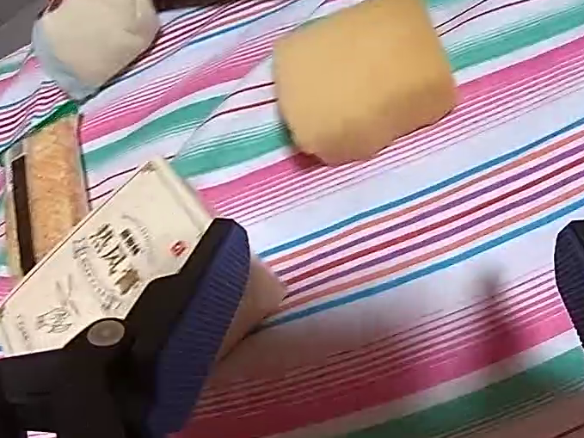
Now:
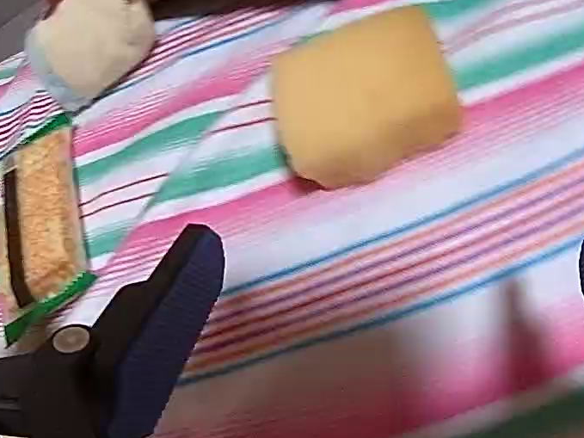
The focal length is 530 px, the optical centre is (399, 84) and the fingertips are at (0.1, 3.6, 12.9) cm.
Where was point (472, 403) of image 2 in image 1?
[467, 370]
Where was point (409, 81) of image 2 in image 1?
[406, 62]
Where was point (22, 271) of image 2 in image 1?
[33, 253]
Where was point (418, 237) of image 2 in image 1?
[415, 208]
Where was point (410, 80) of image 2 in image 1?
[407, 61]
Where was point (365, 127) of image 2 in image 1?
[364, 106]
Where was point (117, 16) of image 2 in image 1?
[122, 7]
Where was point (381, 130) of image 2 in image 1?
[379, 108]
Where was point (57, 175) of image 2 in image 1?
[65, 160]
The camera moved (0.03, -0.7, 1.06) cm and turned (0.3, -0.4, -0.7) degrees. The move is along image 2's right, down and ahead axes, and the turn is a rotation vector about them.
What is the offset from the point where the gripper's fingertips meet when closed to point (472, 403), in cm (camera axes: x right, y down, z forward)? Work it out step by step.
Same point in image 1: (467, 370)
Lens distortion: too large to triangulate
Depth by eye ≈ 14.0 cm
Right of the camera ≈ 2.2 cm
Down from the camera ≈ 9.8 cm
From the fingertips = (right, down, depth) - fingertips = (2.2, 9.8, 14.0) - (0.1, 3.6, 12.9) = (2.1, 6.2, 1.1) cm
Would closing now pinch that exact spot? no
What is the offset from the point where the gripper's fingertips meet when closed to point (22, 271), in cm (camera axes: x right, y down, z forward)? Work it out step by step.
Same point in image 1: (33, 253)
Lens distortion: too large to triangulate
Depth by eye ≈ 17.7 cm
Right of the camera ≈ -16.5 cm
Down from the camera ≈ 8.2 cm
From the fingertips = (right, down, depth) - fingertips = (-16.5, 8.2, 17.7) - (0.1, 3.6, 12.9) = (-16.6, 4.6, 4.8) cm
Would closing now pinch that exact spot? no
